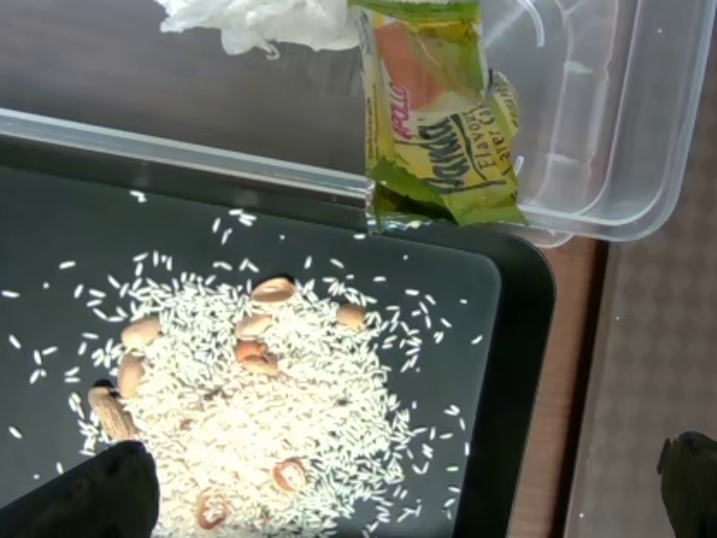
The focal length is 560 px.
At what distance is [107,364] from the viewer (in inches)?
10.15

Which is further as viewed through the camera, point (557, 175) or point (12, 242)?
point (557, 175)

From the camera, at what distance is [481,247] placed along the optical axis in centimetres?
26.9

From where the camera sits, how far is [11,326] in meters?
0.25

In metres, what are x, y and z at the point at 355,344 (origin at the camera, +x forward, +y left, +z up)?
(0.269, 0.001, -0.036)

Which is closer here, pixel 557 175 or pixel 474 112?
pixel 474 112

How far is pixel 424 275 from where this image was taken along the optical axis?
27.1cm

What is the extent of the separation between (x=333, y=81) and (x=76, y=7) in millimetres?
112

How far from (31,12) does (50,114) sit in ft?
0.14

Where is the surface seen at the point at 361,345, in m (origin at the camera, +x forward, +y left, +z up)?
(0.269, -0.002, -0.037)

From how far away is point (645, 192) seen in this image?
0.583 ft

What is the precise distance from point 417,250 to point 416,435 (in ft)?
0.30

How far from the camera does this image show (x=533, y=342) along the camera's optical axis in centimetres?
25.1

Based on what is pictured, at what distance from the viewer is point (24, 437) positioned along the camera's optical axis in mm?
258

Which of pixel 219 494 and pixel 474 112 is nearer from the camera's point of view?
pixel 474 112

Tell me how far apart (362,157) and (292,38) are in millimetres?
60

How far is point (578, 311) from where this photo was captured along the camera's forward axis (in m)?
0.28

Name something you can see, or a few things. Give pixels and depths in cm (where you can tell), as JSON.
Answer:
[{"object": "crumpled white paper", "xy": [262, 0], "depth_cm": 21.5}, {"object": "clear rectangular plastic tub", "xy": [642, 114]}, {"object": "green-and-orange film wrapper", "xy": [435, 114]}, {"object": "shallow black rectangular plastic tray", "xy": [519, 409], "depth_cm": 25.4}]
